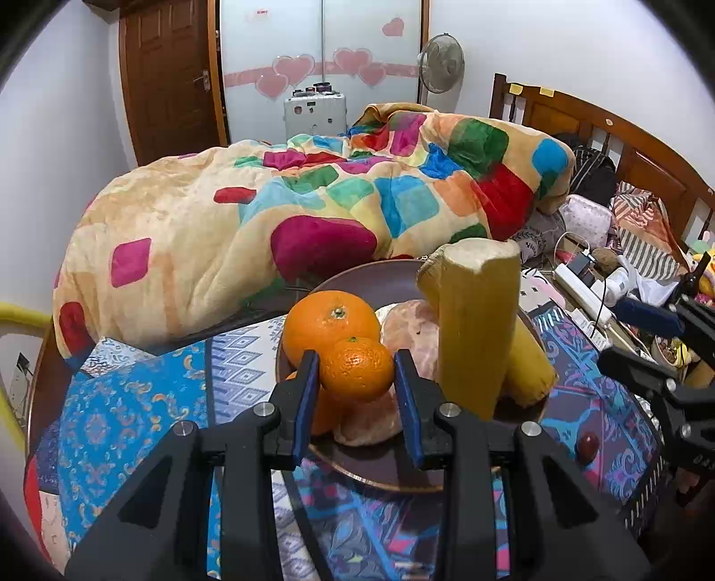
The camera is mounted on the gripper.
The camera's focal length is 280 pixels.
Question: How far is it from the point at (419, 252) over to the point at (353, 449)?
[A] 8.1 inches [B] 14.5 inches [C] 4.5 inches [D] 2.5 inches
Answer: B

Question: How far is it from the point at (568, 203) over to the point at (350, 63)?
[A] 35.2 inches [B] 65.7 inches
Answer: B

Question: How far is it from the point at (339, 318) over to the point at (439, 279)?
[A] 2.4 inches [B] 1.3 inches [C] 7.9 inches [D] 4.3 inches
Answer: A

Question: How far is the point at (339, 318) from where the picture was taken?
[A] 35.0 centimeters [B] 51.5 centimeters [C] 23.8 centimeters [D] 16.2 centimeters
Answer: D

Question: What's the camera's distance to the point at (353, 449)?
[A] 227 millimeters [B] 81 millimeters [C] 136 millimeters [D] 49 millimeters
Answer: C

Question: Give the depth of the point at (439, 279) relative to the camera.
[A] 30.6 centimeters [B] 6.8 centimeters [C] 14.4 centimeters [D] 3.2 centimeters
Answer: C

